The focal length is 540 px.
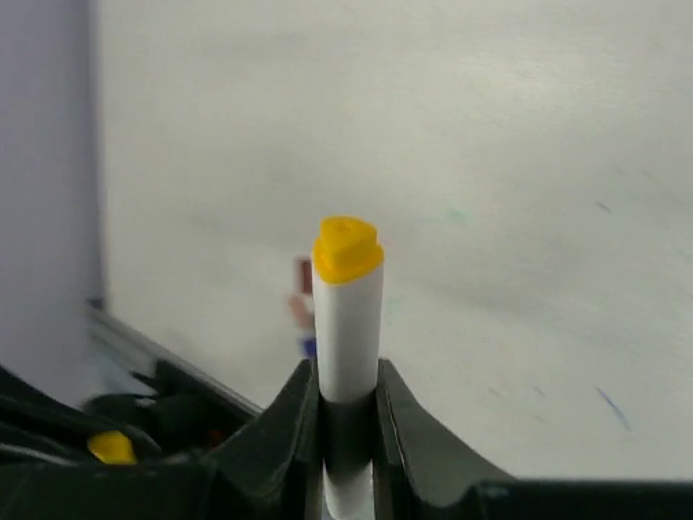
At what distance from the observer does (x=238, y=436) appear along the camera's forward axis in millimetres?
92

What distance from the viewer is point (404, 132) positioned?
0.38 meters

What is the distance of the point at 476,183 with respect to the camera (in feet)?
1.13

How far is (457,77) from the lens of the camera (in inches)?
13.54

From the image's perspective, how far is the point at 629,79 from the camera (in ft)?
0.91

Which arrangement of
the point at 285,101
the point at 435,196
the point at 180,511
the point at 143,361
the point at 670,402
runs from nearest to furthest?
the point at 180,511
the point at 670,402
the point at 435,196
the point at 285,101
the point at 143,361

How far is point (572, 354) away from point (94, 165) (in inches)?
25.72

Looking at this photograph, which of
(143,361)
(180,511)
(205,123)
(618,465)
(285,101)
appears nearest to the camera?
(180,511)

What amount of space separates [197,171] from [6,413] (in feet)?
1.21

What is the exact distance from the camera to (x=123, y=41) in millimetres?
611

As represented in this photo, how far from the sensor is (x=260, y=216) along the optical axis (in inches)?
19.38

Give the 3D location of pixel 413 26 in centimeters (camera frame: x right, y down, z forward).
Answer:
(4.5, -15.6, 36.0)

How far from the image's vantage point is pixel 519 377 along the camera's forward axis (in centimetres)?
34.4

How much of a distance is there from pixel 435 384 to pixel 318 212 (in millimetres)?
164

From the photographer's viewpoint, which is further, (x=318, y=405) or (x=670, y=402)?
(x=670, y=402)

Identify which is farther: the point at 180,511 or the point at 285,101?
the point at 285,101

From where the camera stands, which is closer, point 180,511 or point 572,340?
point 180,511

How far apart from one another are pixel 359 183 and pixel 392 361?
0.449 feet

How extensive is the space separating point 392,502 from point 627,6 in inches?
11.61

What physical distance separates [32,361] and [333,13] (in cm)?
64.1

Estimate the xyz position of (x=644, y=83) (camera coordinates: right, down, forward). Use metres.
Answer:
(0.153, -0.091, 0.274)

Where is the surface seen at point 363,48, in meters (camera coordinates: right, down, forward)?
(0.012, -0.152, 0.389)

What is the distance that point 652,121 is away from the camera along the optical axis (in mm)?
274
